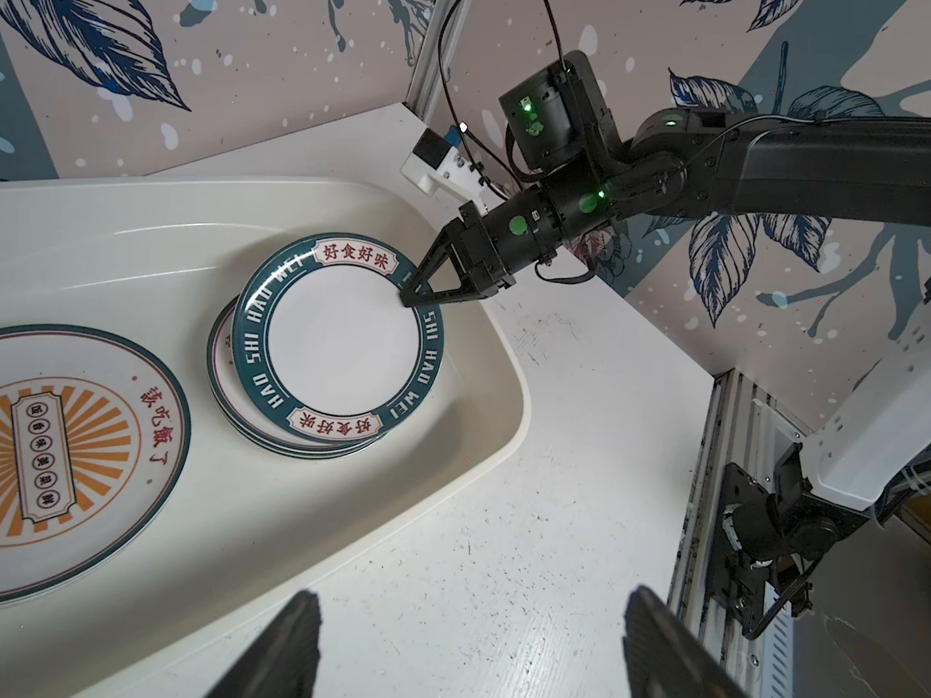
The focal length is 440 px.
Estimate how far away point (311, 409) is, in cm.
38.2
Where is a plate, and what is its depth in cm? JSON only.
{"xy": [16, 444], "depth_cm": 29.6}
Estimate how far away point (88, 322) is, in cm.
36.7
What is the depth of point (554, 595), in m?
0.420
